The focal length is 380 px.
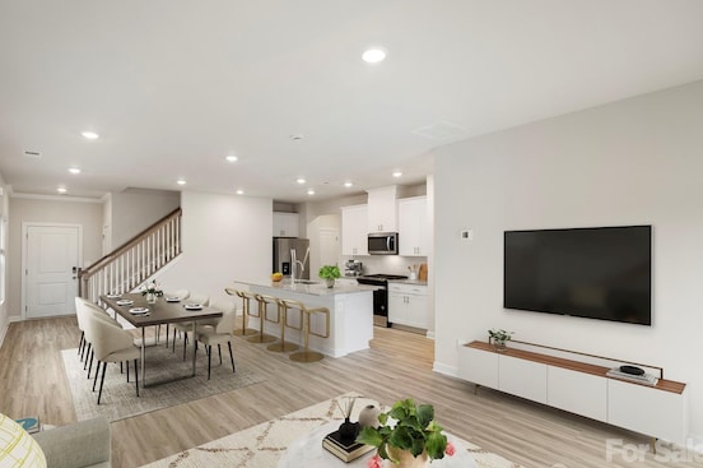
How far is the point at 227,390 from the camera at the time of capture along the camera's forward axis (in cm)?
390

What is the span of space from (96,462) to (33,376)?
3473mm

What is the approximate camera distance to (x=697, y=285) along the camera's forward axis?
9.78 ft

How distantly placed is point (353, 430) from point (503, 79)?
2542 mm

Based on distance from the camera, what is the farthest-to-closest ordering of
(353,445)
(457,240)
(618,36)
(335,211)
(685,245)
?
(335,211), (457,240), (685,245), (618,36), (353,445)

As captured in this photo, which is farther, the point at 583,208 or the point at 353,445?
the point at 583,208

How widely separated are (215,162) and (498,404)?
14.7 ft

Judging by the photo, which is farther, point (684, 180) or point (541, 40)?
point (684, 180)

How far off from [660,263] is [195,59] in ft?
12.3

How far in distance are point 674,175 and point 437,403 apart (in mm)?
2715

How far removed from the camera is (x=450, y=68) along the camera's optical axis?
2619 millimetres

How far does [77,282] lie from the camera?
8214mm

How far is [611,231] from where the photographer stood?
3.34 m

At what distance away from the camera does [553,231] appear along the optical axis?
12.1 feet

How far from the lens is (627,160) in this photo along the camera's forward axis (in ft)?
10.9

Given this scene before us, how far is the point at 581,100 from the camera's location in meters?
3.28

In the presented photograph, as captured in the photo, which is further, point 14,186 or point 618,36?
point 14,186

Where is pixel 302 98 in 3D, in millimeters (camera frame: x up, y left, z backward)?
(1086, 402, -3079)

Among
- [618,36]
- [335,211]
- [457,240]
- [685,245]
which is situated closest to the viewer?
[618,36]

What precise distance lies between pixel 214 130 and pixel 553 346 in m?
3.92

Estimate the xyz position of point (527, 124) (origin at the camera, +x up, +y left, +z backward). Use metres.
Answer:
(1.07, -1.71, -3.86)

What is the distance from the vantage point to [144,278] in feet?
24.3

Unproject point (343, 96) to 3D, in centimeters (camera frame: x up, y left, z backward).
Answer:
(109, 7, -305)
